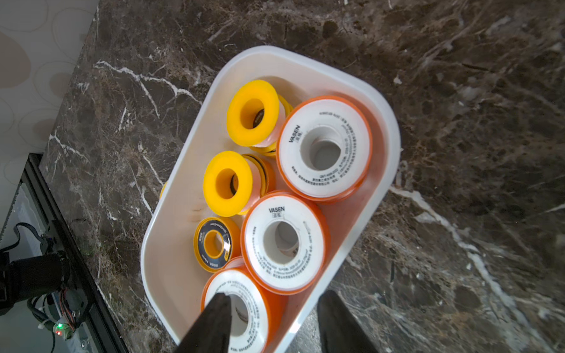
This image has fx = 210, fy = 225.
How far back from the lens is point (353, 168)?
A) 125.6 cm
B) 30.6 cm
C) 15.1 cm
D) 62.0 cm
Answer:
C
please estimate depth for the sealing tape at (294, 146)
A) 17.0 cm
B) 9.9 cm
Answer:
A
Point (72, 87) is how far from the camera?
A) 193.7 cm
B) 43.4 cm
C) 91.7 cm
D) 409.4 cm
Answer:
B
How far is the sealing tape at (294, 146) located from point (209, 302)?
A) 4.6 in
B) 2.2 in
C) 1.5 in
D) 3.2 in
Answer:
A
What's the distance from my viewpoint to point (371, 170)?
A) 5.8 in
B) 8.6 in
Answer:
A
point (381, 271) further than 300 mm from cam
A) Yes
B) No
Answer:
B
